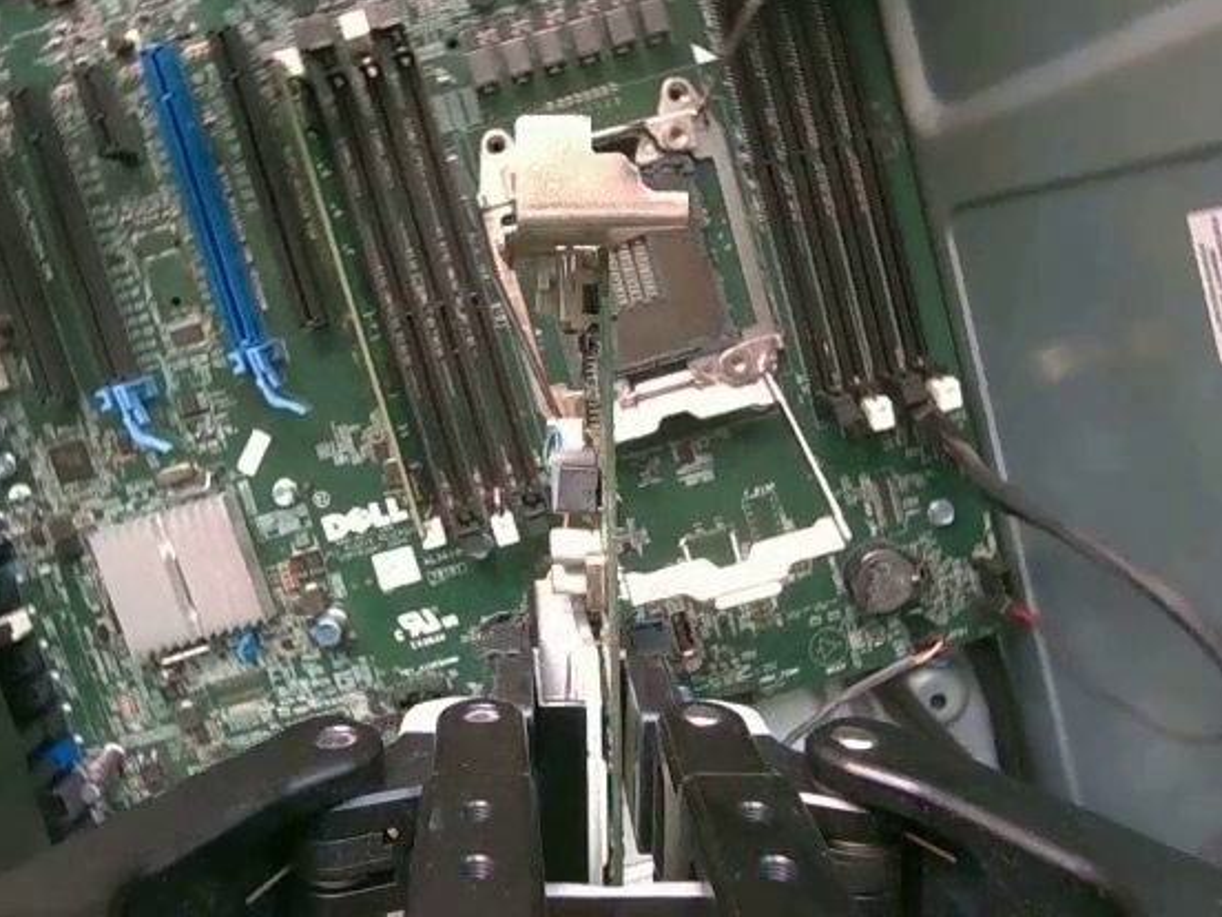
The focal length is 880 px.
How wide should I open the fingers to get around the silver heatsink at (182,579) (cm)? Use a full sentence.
A gripper closing on the silver heatsink at (182,579) needs an opening of about 4.5 cm.

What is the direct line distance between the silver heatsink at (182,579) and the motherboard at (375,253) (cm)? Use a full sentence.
A straight line from the silver heatsink at (182,579) to the motherboard at (375,253) would be 11.5 cm long.

